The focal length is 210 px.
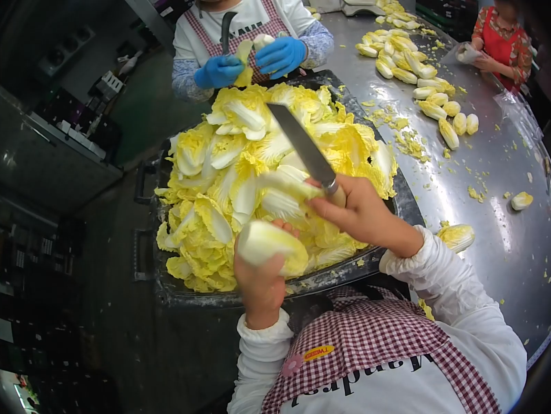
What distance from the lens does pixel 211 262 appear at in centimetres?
44.0

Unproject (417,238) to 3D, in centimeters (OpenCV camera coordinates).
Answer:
(18.3, 4.0, 22.6)

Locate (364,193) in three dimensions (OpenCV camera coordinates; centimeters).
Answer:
(9.9, -1.5, 22.2)

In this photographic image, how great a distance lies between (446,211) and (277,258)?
1.676 ft

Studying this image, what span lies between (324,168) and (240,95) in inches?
13.07

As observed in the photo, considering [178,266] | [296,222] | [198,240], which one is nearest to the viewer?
[296,222]

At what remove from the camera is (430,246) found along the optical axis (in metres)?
0.22

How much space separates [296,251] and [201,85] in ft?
1.44

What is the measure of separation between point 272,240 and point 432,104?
2.237ft

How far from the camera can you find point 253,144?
1.368 ft

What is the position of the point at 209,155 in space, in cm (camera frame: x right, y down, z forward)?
(-14.6, -11.5, 44.6)

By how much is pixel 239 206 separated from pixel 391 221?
0.29 m

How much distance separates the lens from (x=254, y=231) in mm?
250

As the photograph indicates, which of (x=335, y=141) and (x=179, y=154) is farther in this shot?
(x=179, y=154)

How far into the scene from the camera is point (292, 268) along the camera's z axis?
0.28 meters

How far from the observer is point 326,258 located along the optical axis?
0.38 metres

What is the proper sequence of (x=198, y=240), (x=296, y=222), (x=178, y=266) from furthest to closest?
(x=178, y=266)
(x=198, y=240)
(x=296, y=222)

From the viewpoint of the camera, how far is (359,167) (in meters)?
0.38

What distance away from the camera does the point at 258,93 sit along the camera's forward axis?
0.42 metres

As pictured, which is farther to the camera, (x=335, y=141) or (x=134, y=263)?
(x=134, y=263)

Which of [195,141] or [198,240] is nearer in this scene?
[198,240]

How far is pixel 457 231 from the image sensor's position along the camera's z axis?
1.202 ft

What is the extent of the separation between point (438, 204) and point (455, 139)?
0.22 meters
